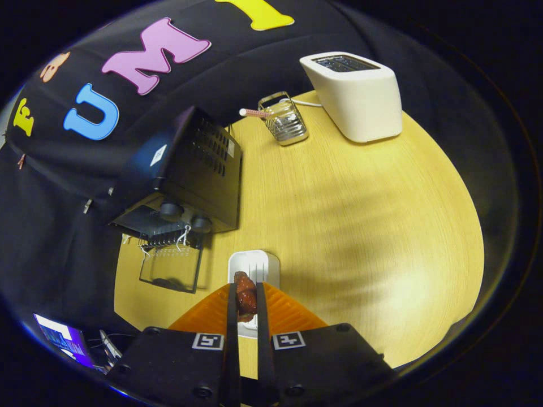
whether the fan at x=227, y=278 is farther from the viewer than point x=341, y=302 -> I can't spot any fan.
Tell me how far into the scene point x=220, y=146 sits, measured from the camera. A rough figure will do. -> Approx. 35 centimetres
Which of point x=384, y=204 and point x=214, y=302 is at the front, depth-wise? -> Point x=214, y=302
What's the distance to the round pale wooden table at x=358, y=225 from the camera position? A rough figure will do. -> Approx. 25 centimetres
